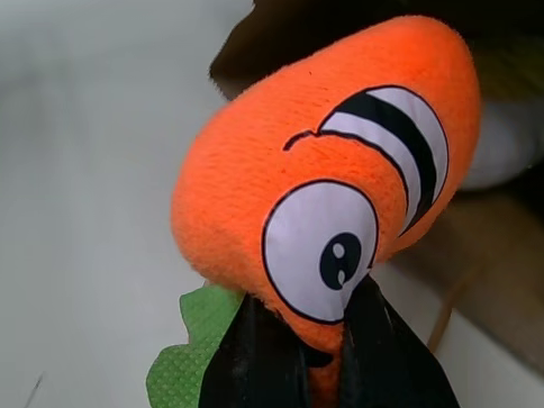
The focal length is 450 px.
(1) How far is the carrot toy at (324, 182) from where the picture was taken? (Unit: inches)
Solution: 2.8 inches
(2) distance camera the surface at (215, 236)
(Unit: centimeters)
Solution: 7.2 centimeters
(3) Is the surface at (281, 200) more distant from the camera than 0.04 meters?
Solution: Yes
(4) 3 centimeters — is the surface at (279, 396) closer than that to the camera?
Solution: No
